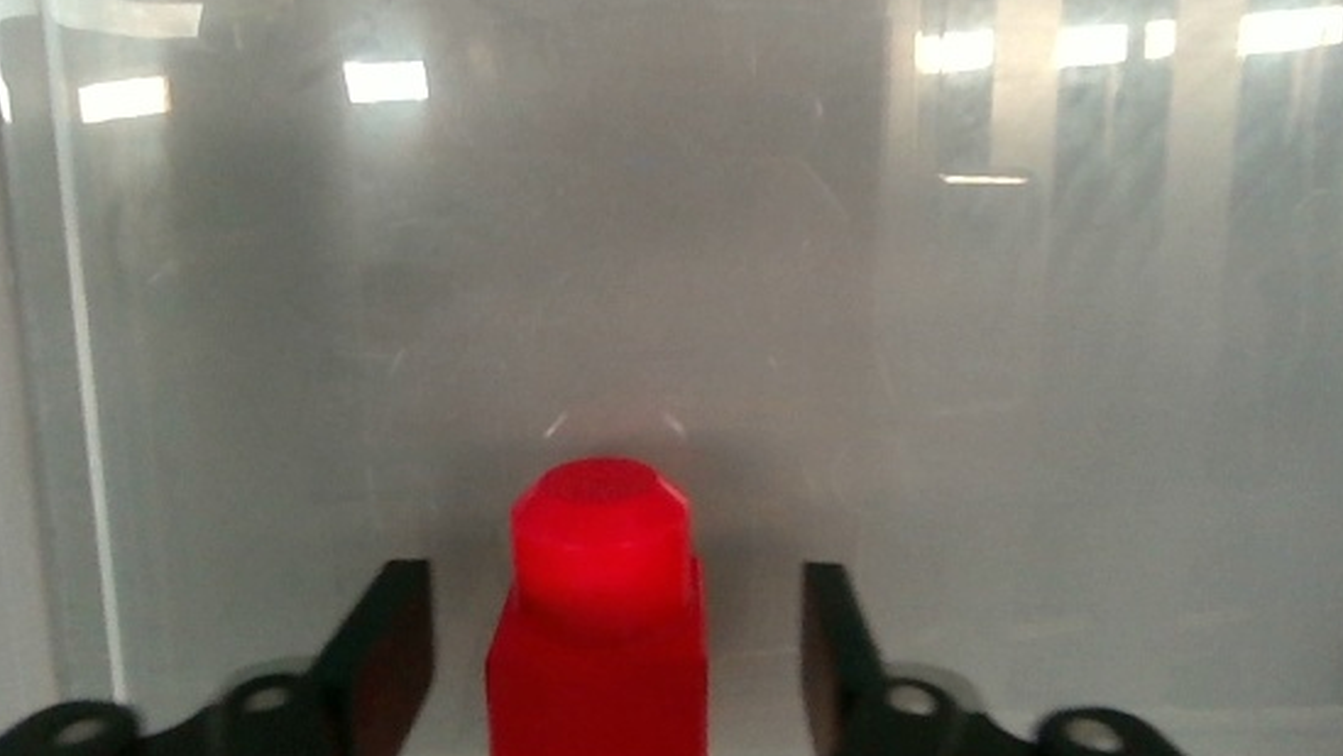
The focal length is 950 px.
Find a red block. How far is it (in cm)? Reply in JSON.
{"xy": [598, 664], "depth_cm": 13.0}
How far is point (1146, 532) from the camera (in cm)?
16.2
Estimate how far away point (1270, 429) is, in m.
0.158
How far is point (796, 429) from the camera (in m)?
0.159
